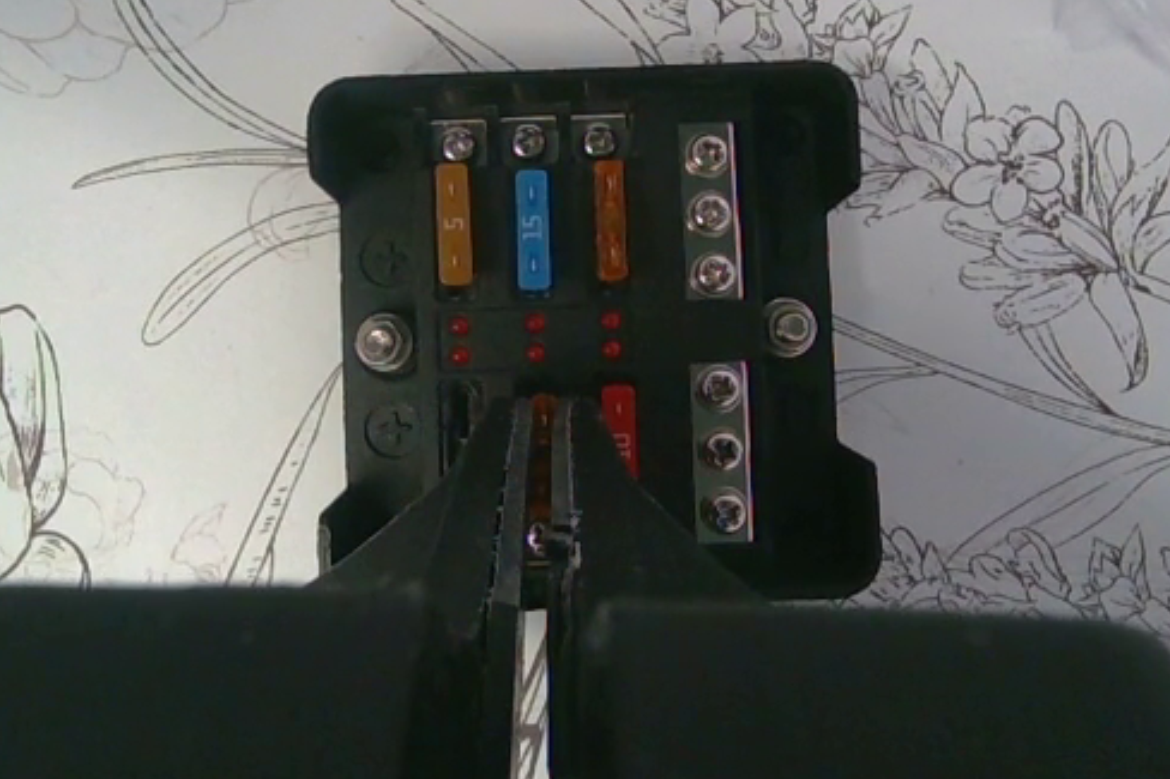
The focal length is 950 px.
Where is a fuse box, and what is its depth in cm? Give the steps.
Pixel: (593, 331)
Edge pixels: (342, 344), (831, 329)
Span in pixels = sqrt((831 - 342)^2 + (344 - 329)^2) = 489 px
Real span ≈ 8.2 cm
Depth = focal length * real span / span in pixels = 950 * 8.2 / 489 = 15.9 cm
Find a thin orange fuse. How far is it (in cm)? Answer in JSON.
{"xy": [545, 447], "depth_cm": 12.1}
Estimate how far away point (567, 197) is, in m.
0.16
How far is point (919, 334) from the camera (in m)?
0.18
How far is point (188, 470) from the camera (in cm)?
18.1
